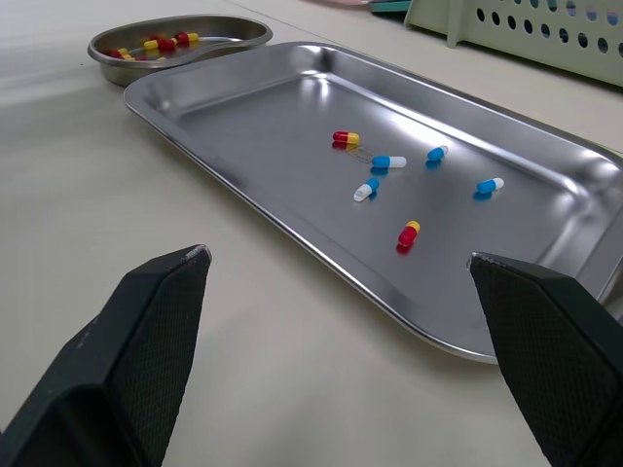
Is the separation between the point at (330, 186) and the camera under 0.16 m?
nope
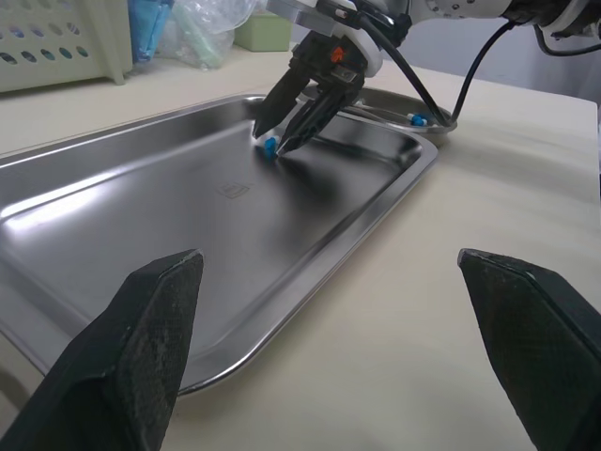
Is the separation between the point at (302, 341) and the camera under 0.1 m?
nope
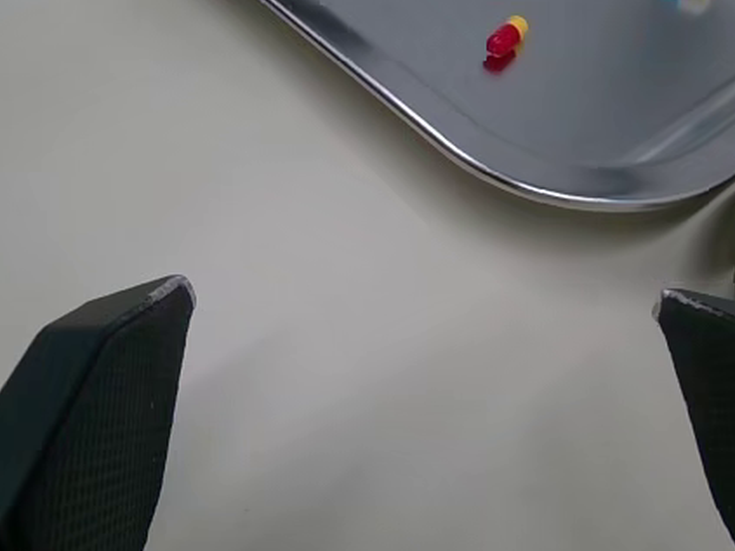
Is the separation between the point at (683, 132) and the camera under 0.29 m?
yep
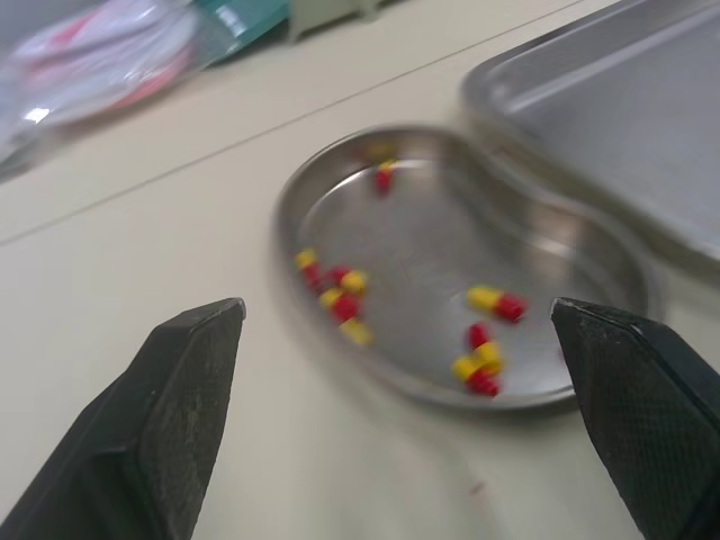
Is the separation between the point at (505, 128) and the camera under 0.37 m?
yep
